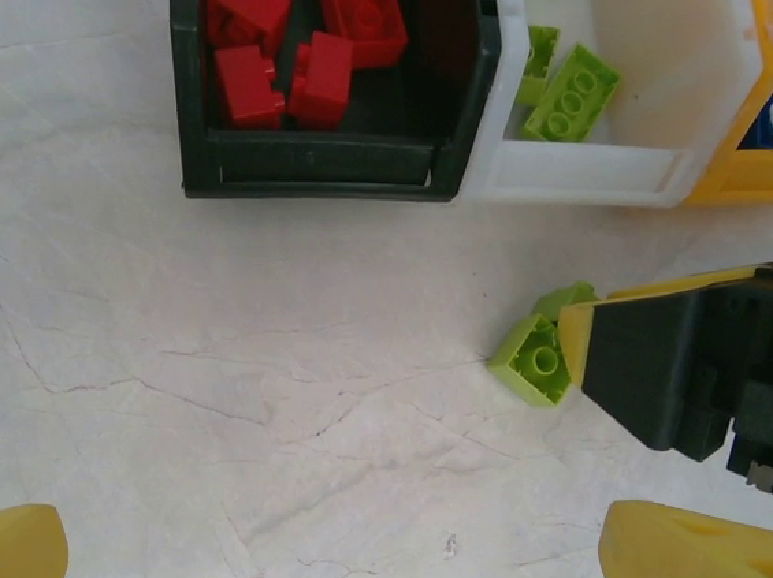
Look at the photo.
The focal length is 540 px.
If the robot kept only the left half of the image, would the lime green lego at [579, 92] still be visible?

no

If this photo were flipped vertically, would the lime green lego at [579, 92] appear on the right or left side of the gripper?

right

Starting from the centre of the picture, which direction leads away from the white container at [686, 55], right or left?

left

